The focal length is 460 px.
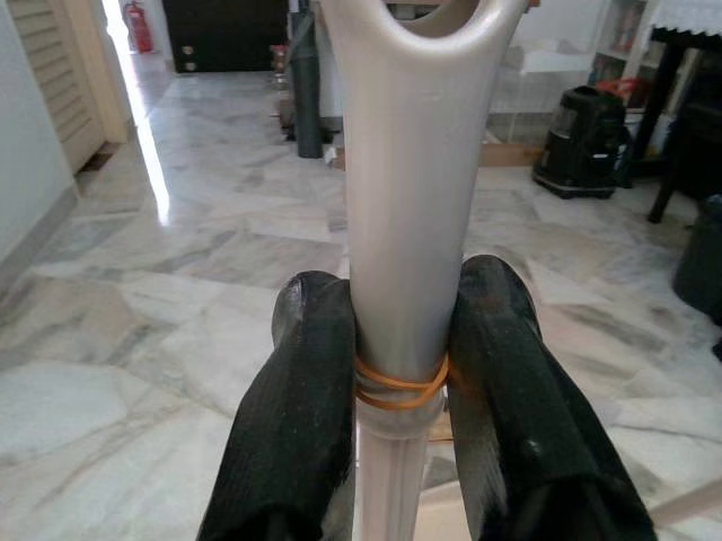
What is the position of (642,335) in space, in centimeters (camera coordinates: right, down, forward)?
(75.9, 18.4, 125.3)

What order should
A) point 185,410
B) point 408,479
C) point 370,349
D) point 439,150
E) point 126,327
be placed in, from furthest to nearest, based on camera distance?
point 126,327
point 185,410
point 408,479
point 370,349
point 439,150

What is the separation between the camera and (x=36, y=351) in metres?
1.144

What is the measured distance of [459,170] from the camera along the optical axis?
6.8 centimetres

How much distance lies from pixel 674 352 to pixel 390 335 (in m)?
1.396

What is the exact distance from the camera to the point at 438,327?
3.29 inches

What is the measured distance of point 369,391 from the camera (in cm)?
9.1

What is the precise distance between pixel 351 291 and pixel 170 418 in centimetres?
103.6

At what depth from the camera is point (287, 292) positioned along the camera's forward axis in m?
0.104

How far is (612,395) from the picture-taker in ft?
3.511

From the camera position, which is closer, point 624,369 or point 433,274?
point 433,274

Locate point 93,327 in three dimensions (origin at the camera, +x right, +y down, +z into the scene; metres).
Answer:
(-0.732, 0.158, 1.219)

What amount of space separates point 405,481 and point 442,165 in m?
0.093

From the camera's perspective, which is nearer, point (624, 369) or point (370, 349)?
point (370, 349)

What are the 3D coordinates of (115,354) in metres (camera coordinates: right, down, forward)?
(-0.626, 0.215, 1.137)

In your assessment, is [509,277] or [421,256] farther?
[509,277]

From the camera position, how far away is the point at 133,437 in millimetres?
941

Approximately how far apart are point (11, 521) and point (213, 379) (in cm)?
42.1

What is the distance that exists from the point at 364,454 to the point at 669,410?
1183mm

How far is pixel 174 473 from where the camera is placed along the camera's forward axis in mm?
880

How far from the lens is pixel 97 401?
101.6cm

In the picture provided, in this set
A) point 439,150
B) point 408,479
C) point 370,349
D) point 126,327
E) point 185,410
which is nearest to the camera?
point 439,150

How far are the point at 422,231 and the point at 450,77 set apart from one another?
23 mm
